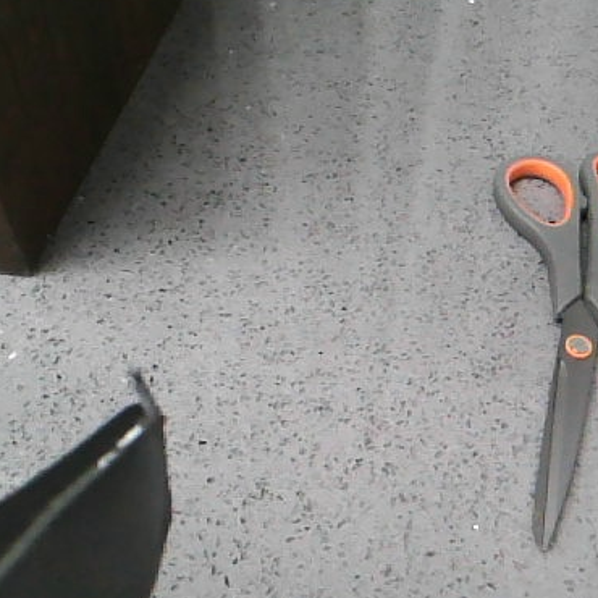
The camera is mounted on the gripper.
**Question:** How far in front of the end effector tip, along its axis, is the scissors at pixel (576, 298) (centimeters)?
**Answer:** 19.9

**Question:** Tell me the sideways distance I'd have to cover to line up with the scissors at pixel (576, 298). Use centimeters. Positive means right.
**Answer:** +6.9

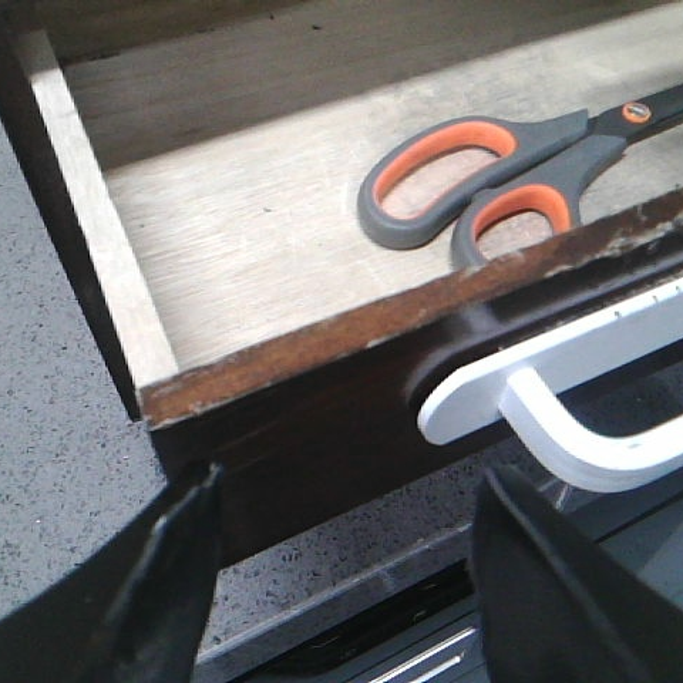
**Question:** How far in front of the end effector tip, along its axis, is the white handle at pixel (605, 386) (centimeters)?
**Answer:** 7.1

**Question:** Tell me the sideways distance I'd have to cover to line up with the scissors at pixel (534, 162). Use centimeters. Count right as positive.
**Answer:** +7.3

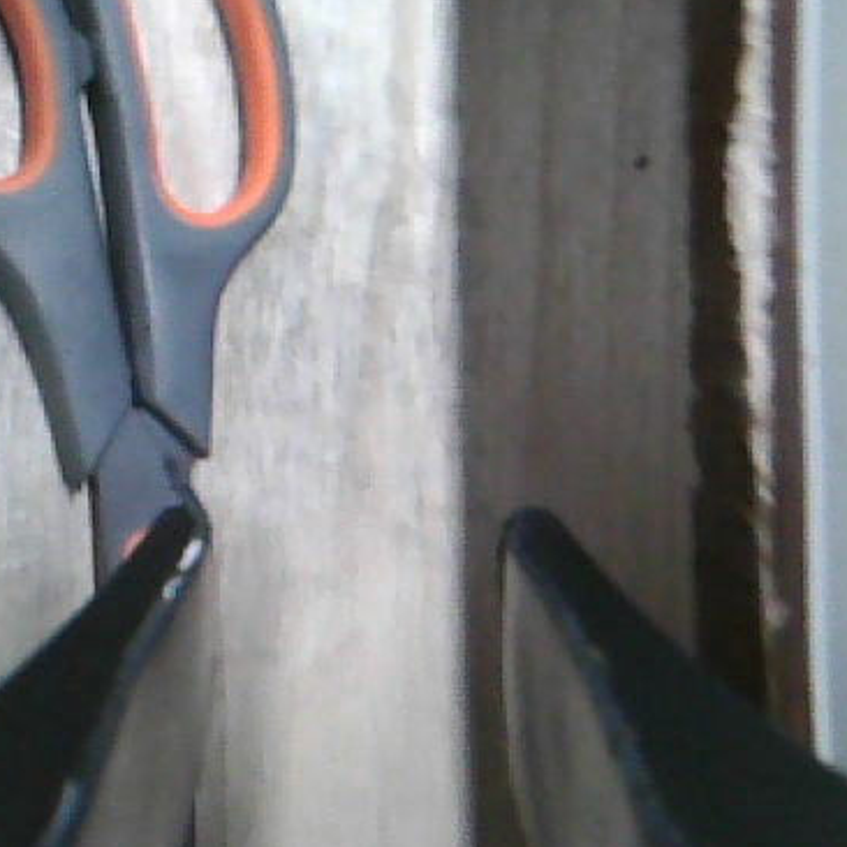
**Question:** How far in front of the end effector tip, along its axis, is the scissors at pixel (65, 144) (centimeters)?
**Answer:** 7.8

**Question:** Tell me the sideways distance I'd have to cover to line up with the scissors at pixel (65, 144). Use centimeters. Use signs: + is right.
**Answer:** -5.0

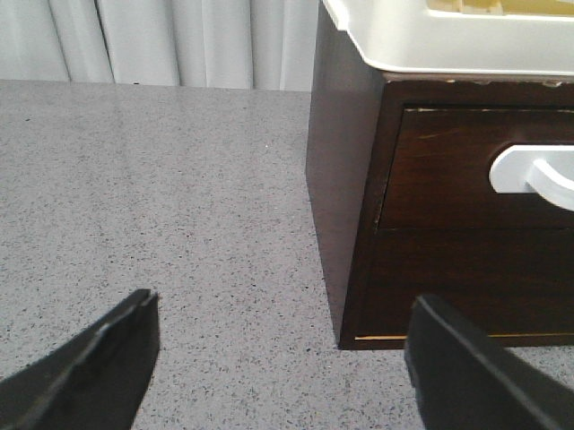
**Question:** How far in front of the end effector tip, along its axis, is the white tray at pixel (430, 37) (centimeters)?
**Answer:** 12.5

**Question:** Tell me the sideways distance I'd have to cover to line up with the drawer at pixel (466, 178). Use centimeters. Positive means right.
**Answer:** +10.3

